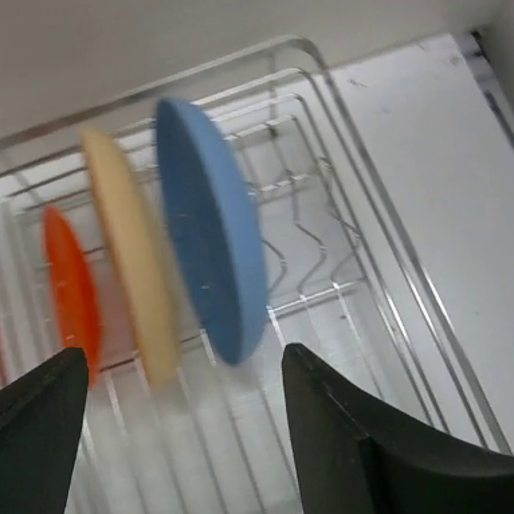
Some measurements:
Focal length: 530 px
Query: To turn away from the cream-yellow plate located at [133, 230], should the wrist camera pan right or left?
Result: right
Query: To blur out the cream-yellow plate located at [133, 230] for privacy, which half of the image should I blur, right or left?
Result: left
